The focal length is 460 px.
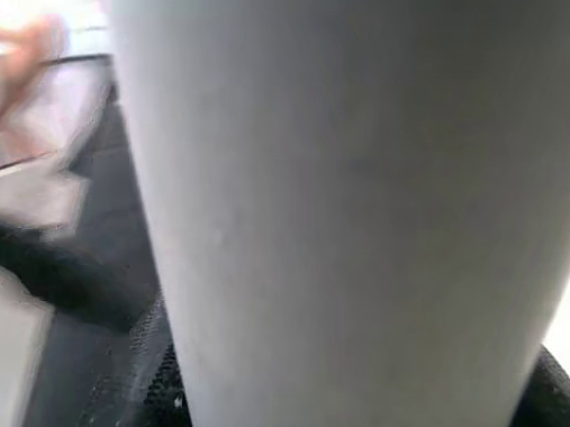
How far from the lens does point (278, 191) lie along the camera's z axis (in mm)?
44

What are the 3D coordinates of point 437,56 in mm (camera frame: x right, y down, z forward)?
(13, -13, 39)

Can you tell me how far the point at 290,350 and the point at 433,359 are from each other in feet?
0.055

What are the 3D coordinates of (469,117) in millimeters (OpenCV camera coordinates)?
(16, -9, 41)

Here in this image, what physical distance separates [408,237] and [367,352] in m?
0.015

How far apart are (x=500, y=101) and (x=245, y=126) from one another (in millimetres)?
23

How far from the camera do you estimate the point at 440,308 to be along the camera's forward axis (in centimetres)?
5.0

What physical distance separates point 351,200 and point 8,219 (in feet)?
0.546

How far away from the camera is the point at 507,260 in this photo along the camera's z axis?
0.049 metres

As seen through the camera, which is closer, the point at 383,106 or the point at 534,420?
the point at 383,106

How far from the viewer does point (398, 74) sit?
39 millimetres

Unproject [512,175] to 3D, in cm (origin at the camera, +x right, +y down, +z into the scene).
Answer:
(2.2, -0.4, 4.5)

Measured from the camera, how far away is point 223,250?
50 millimetres

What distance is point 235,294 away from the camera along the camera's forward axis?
0.169 ft

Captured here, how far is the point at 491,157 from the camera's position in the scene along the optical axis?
43 mm

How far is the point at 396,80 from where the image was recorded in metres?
0.040

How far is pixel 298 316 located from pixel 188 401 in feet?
0.070

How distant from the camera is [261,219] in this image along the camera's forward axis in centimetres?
4.6
